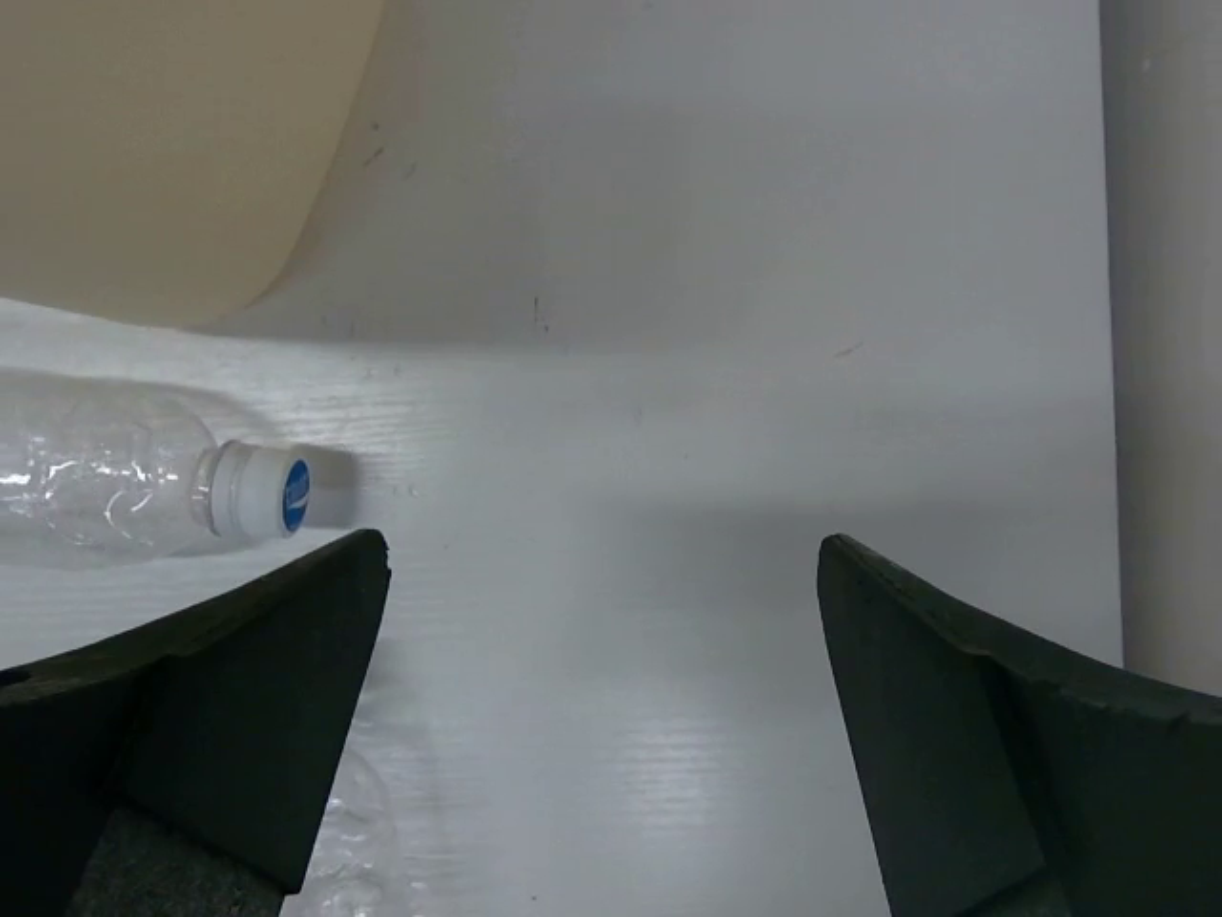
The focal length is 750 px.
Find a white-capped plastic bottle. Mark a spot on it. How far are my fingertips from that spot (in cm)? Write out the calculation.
Where the fingertips would meet: at (598, 549), depth ≈ 14.9 cm
White-capped plastic bottle: at (117, 478), depth ≈ 27.8 cm
Forward = object depth − fingertip depth = 27.8 − 14.9 = 12.9 cm
Right of the fingertips ≈ -18.6 cm
Down from the fingertips ≈ -1.0 cm
Total distance = √(forward² + right² + down²) = √(12.9² + (-18.6)² + (-1.0)²) = 22.7 cm
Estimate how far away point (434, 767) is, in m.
0.286
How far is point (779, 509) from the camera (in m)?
0.294
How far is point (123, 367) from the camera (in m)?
0.277
